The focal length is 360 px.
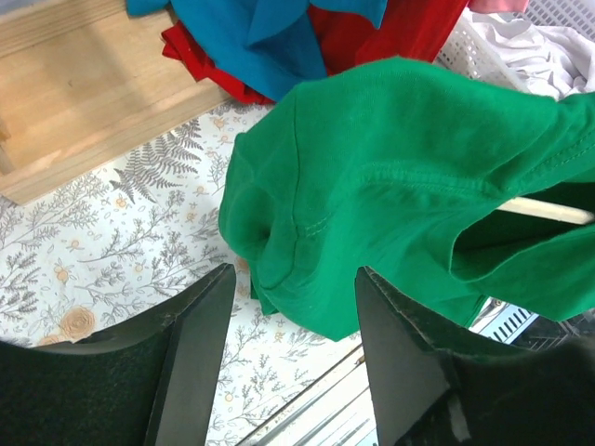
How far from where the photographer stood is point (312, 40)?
0.519m

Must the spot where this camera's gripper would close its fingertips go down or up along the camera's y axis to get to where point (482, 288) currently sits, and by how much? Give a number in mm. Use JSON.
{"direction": "down", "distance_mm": 42}

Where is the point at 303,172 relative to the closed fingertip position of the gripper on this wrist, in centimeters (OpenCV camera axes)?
(0.5, -4.2, 0.1)

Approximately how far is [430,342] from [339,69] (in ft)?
1.696

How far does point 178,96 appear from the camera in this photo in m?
0.497

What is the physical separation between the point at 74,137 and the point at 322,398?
494 millimetres

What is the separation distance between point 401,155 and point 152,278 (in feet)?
1.333

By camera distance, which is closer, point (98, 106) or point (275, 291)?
point (275, 291)

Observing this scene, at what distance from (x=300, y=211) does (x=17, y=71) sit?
0.591 metres

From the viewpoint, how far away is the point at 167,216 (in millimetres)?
501

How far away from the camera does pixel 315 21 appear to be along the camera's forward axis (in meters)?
0.512

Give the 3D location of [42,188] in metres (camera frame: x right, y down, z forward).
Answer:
(-0.341, -0.053, 0.473)

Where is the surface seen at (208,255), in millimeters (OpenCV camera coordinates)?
(-125, 37, 495)

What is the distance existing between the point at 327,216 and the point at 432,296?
28.7 cm

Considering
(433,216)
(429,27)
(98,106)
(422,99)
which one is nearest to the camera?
(422,99)

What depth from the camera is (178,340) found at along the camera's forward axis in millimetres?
83

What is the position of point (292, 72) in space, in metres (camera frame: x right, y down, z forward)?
(-0.011, -0.231, 0.532)

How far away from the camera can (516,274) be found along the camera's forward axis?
324mm

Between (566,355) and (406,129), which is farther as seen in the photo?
(406,129)

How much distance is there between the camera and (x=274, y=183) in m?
0.166

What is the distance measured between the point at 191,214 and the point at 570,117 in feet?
1.465

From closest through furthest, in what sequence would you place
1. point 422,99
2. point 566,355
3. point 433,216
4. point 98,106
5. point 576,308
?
point 566,355 → point 422,99 → point 433,216 → point 576,308 → point 98,106

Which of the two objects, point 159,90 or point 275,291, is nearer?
point 275,291

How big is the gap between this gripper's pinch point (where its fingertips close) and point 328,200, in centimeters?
3.5

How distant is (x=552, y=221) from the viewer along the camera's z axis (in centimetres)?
25.9

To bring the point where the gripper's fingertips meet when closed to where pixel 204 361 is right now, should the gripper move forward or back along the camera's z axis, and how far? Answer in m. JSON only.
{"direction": "back", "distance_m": 0.043}

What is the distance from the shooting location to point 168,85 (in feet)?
1.806
